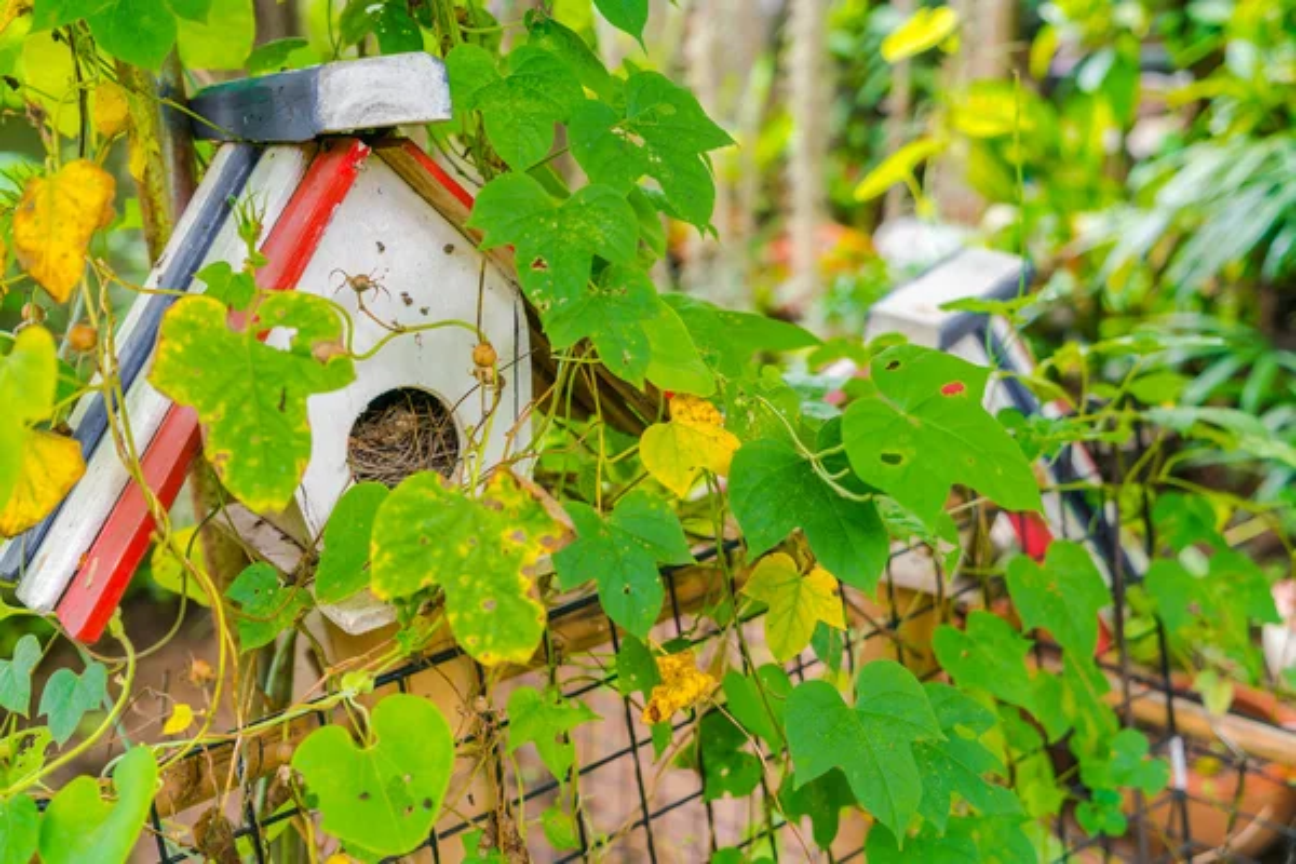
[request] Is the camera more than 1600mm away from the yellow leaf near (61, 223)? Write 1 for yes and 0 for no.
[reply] 0
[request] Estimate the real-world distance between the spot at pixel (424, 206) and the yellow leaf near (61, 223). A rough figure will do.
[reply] 175mm
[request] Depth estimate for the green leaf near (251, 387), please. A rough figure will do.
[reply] 769mm
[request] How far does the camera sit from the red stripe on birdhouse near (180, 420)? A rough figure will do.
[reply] 827mm
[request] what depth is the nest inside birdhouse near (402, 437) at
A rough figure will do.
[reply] 907mm
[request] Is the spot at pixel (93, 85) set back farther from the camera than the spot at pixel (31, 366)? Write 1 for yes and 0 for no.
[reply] 1
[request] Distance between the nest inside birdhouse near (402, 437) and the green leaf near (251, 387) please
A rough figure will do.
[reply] 147mm
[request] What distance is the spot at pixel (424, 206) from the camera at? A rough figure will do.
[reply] 886mm
